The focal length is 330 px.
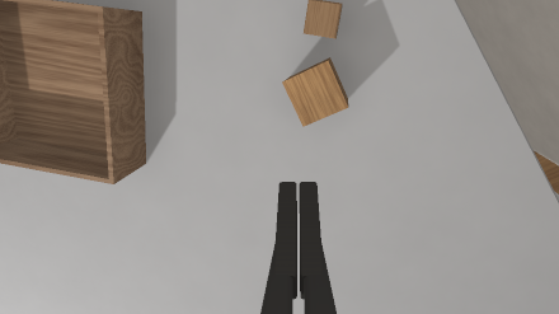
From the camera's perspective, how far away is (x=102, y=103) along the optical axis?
391mm

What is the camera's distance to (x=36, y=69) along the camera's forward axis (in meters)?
0.392

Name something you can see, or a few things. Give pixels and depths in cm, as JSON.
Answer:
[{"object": "block", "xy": [323, 18], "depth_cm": 28.7}, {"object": "bin", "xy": [46, 81], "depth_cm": 39.5}, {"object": "cube", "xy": [316, 92], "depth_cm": 29.6}]

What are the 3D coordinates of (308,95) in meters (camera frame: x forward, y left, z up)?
(0.298, -0.027, 0.056)

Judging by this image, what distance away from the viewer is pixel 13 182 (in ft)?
1.515

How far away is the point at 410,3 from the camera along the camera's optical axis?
29.6 cm

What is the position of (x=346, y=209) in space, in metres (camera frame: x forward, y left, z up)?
(0.382, -0.078, -0.060)

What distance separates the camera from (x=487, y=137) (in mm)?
324

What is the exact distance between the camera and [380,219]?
1.240 feet

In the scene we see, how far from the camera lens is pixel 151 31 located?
352 mm

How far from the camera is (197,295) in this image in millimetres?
471
